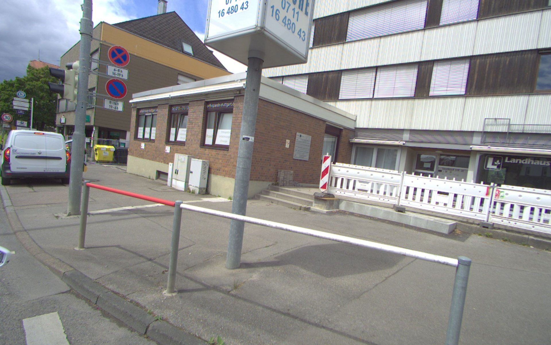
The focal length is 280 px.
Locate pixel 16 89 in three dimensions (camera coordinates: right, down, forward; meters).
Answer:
(-31.10, -10.44, 33.85)

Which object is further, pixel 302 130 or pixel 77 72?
pixel 302 130

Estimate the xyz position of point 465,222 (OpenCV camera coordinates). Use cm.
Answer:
(530, 113, 793)

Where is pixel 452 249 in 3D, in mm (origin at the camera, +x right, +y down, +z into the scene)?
(3623, 1359, 5828)

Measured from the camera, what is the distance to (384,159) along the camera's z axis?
14.1 meters

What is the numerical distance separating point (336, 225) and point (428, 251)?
2157 mm

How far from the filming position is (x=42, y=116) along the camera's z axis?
35.8 meters

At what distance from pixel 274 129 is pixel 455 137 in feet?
25.8

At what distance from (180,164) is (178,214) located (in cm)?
530

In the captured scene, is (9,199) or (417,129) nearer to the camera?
(9,199)

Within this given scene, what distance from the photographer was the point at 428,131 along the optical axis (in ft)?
41.9

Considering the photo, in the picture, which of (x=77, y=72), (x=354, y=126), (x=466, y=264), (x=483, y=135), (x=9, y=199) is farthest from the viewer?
(x=354, y=126)

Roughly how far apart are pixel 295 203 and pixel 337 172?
1.66 meters

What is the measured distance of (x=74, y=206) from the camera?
591 cm

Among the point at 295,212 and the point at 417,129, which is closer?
the point at 295,212

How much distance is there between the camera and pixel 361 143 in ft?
47.0

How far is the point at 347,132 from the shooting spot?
1432 cm

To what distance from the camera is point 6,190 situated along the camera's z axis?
8.61 metres

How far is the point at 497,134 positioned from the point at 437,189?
5674mm

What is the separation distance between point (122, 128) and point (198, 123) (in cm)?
1640

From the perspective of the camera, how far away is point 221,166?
10483 millimetres

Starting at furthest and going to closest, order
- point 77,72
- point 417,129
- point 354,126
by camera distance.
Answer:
point 354,126 → point 417,129 → point 77,72

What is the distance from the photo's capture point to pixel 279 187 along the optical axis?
10783 millimetres
